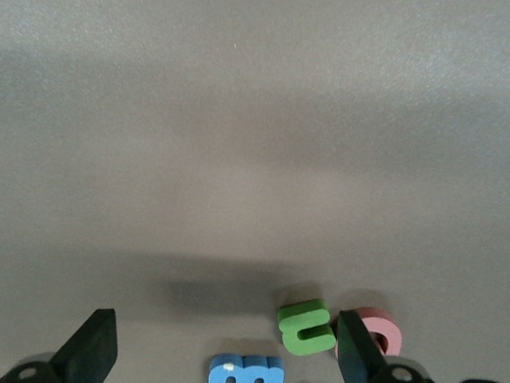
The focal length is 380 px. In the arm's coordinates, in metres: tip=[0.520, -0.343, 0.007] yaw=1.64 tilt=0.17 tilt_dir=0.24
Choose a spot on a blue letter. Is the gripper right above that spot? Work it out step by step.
Blue letter: pixel (246, 369)
Where the gripper would land: (228, 311)
Gap right in the picture ≈ 0.008 m
Gap up in the picture ≈ -0.028 m
Picture right, in the arm's axes = (cos(yaw), sin(yaw)) = (cos(1.64), sin(1.64)) = (-0.069, 0.998)
Picture up, in the arm's axes = (-sin(yaw), cos(yaw)) = (-0.998, -0.069)
Move = gap right · picture right + gap up · picture up = 0.008 · (-0.069, 0.998) + (-0.028) · (-0.998, -0.069) = (0.027, 0.010) m
New position = tip + move = (0.520, -0.343) + (0.027, 0.010) = (0.547, -0.333) m
Length of the move = √(0.027² + 0.010²) = 0.029 m
Lined up (within 0.02 m)? 0.029 ≥ 0.02, so no
